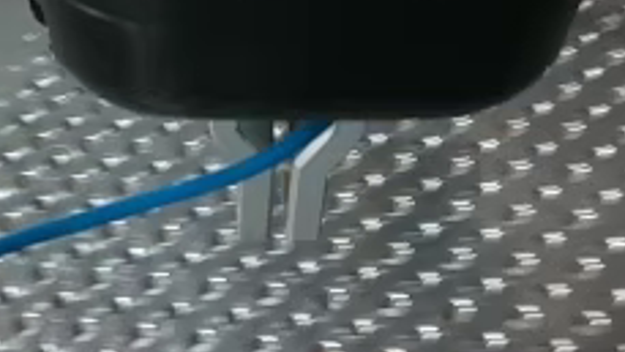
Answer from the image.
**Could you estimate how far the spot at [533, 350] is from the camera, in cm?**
27.1 cm.

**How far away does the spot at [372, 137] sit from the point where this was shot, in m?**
0.325 m.

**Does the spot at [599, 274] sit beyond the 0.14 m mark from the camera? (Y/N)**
Y.

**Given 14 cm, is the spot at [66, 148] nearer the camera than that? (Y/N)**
N.

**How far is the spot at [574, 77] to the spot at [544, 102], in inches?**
0.8 in.

